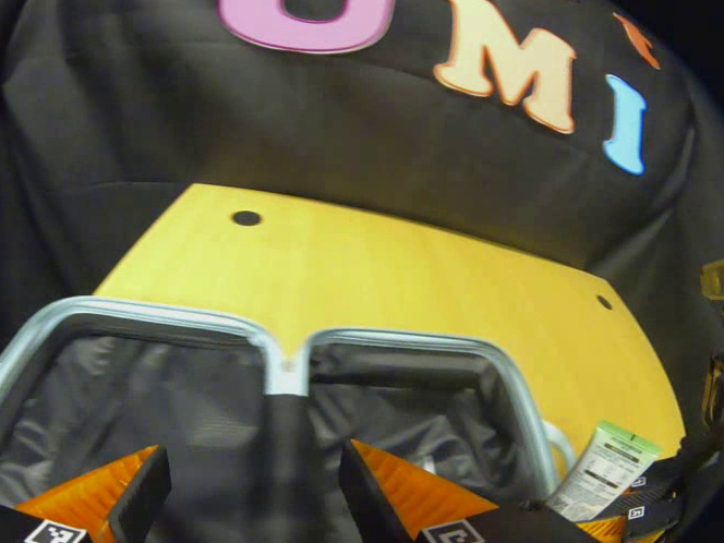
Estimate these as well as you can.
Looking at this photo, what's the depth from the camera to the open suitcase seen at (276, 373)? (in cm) Its depth is about 23.8 cm.
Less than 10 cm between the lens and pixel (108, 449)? no
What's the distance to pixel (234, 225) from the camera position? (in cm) 53.4 cm.
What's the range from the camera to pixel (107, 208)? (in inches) Approximately 23.1 in.
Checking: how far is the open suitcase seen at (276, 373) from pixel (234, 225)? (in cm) Approximately 37.1 cm.
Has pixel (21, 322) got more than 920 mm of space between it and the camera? no
